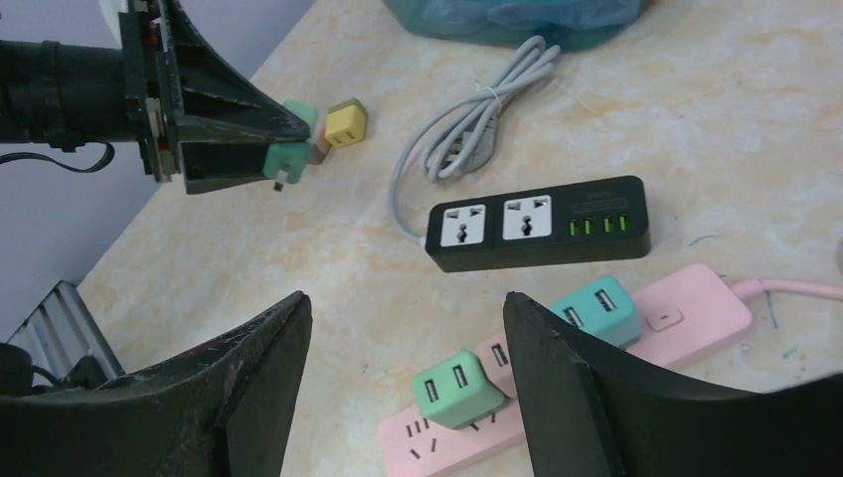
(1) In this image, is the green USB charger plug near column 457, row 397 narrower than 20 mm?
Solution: Nope
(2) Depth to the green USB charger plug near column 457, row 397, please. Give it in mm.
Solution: Approx. 225 mm
